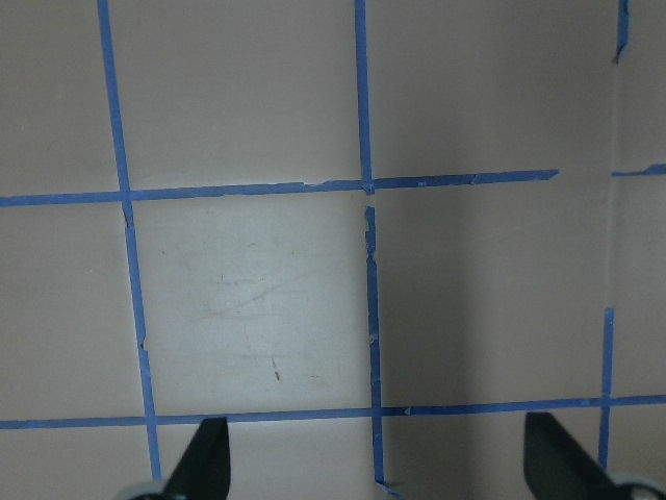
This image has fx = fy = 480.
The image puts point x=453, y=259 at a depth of 48.6 centimeters.
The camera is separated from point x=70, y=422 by 52.0 centimeters.
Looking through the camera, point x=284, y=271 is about 49.0 centimeters away.
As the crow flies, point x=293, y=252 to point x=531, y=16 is 31.6 centimeters.
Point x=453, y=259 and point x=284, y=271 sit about 17.1 centimeters from each other.
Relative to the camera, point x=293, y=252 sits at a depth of 48.7 centimeters.
